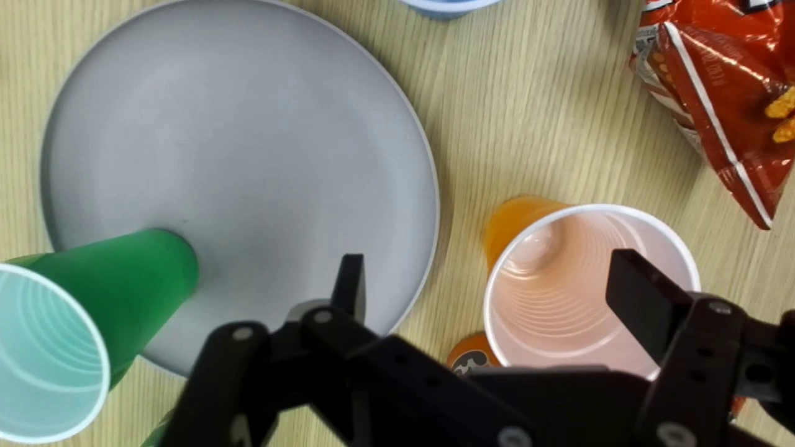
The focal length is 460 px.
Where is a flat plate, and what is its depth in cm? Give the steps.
Position in the image: (248, 136)
Edges: (44, 216), (426, 137)
Span in pixels = sqrt((426 - 44)**2 + (216 - 137)**2) = 390 px
Physical span ~ 26.5 cm
Depth = focal length * physical span / span in pixels = 460 * 26.5 / 390 = 31.3 cm
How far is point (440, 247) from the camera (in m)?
0.321
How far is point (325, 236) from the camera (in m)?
0.318
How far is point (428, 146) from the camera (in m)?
0.289
